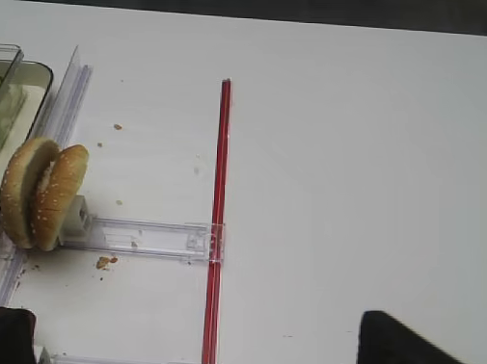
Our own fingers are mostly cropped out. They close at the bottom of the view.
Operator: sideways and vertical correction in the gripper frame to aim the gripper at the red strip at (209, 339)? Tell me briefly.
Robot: Move 0.4 in to the right and 5.7 in down.
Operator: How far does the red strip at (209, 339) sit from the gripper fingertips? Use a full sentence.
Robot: The distance separating the red strip at (209, 339) from the fingertips is 9.7 in.
